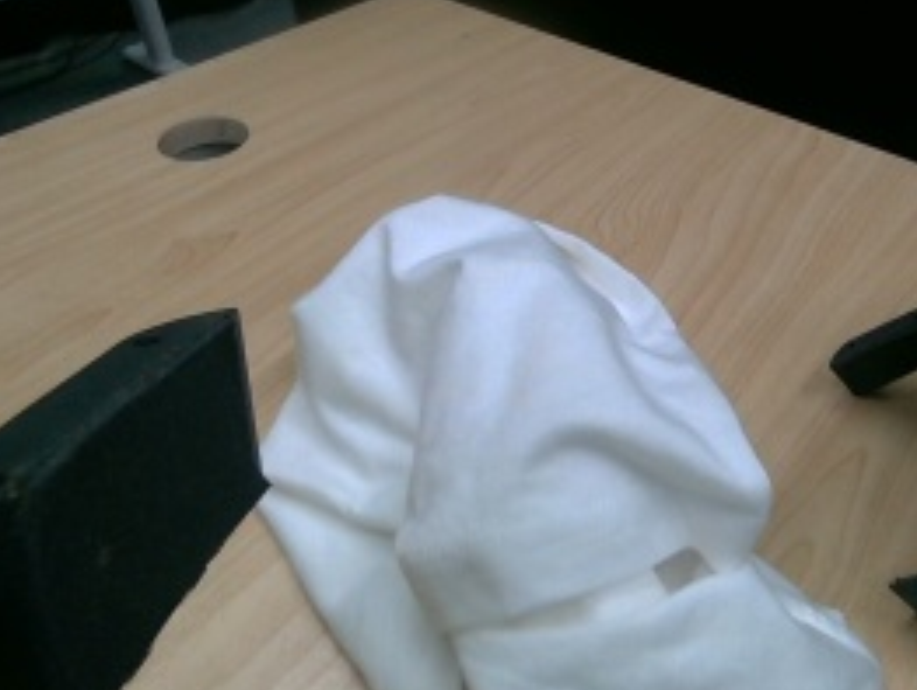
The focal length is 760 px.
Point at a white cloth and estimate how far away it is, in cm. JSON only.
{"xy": [512, 506], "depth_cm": 19.1}
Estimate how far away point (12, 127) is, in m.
1.673
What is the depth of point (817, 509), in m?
0.267
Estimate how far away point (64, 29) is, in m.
1.946
